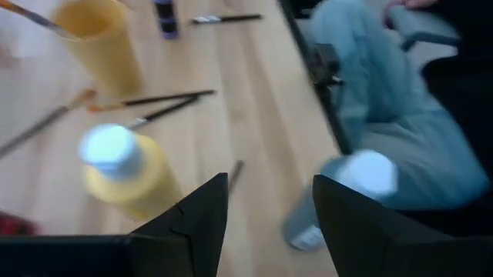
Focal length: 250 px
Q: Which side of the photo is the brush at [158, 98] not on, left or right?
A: right
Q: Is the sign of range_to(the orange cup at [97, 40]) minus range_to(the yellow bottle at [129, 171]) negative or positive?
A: positive
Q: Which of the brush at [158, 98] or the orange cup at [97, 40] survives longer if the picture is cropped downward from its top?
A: the brush
